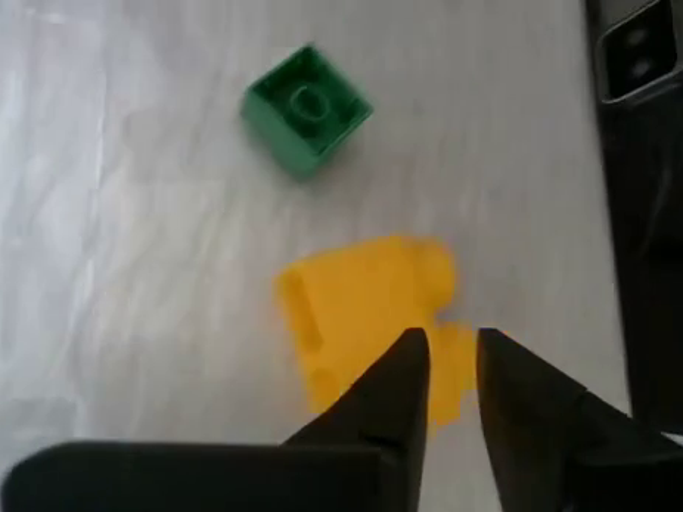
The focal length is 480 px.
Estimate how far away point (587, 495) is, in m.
0.053
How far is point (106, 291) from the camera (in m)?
0.143
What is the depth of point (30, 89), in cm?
14.3
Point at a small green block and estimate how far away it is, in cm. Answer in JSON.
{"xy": [306, 108], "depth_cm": 16.6}
